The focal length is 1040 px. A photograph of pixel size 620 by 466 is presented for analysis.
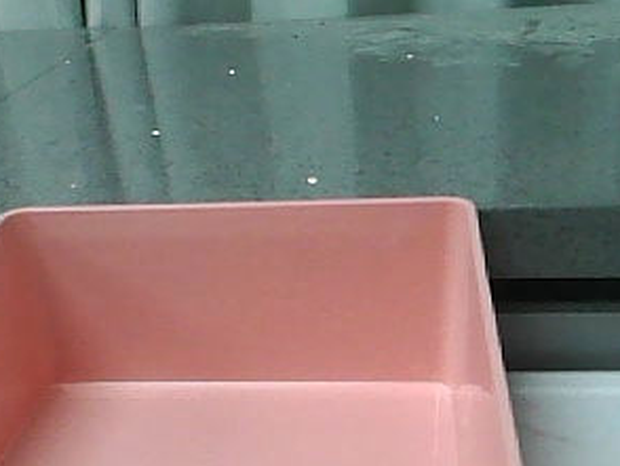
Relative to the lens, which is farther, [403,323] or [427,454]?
[403,323]

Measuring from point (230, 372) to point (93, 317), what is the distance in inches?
3.08

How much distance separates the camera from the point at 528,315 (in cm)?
55.0

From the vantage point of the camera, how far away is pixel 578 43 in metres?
0.908

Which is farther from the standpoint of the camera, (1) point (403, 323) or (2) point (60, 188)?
(2) point (60, 188)

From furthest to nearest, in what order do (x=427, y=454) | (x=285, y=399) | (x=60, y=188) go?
1. (x=60, y=188)
2. (x=285, y=399)
3. (x=427, y=454)

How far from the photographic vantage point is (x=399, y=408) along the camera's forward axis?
516 mm

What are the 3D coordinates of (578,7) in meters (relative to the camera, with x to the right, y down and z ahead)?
(0.272, -0.228, 1.086)

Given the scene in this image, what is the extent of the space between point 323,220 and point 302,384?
91 mm

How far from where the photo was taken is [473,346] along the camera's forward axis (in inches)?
16.87

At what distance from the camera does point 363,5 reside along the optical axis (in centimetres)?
116.4

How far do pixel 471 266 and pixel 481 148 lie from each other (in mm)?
174

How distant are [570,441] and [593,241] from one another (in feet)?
0.330

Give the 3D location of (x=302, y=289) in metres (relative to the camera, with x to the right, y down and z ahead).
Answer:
(-0.004, 0.029, 0.528)

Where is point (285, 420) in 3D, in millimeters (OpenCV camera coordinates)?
(-12, 93, 510)

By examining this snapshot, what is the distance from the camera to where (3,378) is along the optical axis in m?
0.497

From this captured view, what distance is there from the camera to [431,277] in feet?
1.711

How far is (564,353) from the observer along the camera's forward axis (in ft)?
1.824

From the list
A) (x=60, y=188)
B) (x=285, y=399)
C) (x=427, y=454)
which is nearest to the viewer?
(x=427, y=454)

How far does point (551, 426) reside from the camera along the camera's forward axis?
50.4 cm

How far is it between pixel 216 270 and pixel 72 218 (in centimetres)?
7.8

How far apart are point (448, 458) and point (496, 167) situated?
18.2 centimetres

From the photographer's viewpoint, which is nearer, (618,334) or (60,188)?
(618,334)
